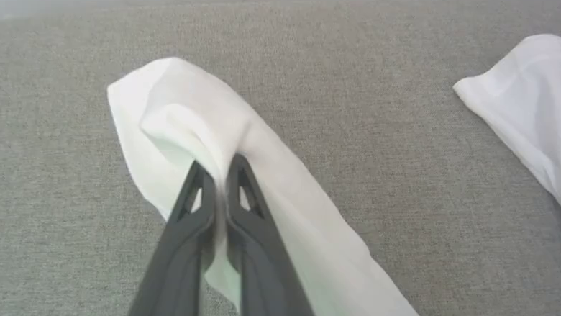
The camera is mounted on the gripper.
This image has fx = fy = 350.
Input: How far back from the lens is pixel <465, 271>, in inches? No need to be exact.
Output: Depth: 7in.
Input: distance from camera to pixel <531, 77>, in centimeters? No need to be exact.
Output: It's about 22cm away.
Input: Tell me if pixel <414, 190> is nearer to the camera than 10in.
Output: Yes.
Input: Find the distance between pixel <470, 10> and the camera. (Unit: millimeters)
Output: 278mm from the camera.
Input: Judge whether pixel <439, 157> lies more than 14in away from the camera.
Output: No.
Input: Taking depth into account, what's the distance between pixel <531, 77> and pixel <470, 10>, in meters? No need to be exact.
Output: That's roughly 0.09m.
